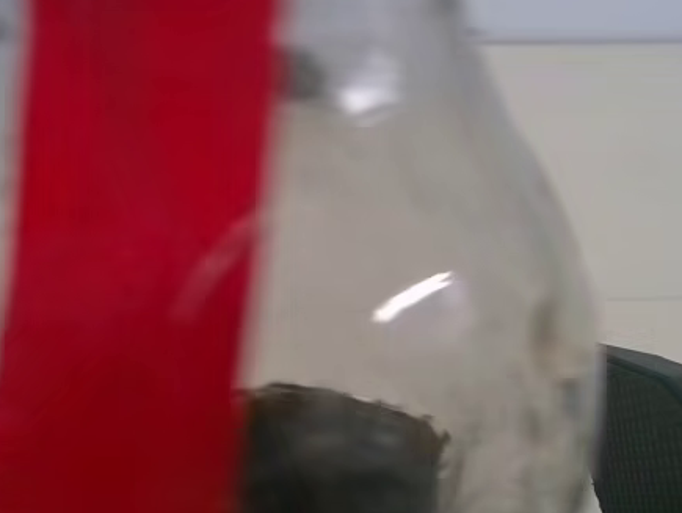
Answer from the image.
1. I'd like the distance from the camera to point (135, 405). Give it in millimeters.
82
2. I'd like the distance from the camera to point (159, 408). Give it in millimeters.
81
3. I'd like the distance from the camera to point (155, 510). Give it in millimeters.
60
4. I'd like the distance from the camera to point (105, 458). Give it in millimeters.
68
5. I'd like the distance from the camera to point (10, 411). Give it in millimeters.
74
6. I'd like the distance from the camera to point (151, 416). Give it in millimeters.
78
